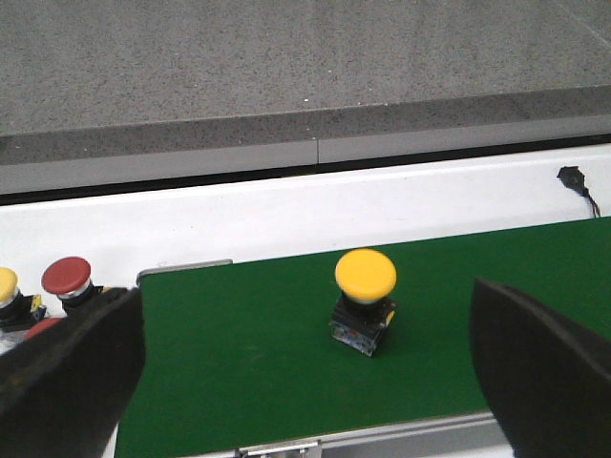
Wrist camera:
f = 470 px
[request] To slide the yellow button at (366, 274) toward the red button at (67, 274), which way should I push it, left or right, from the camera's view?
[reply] Left
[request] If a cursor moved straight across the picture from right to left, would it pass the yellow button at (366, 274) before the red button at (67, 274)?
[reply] Yes
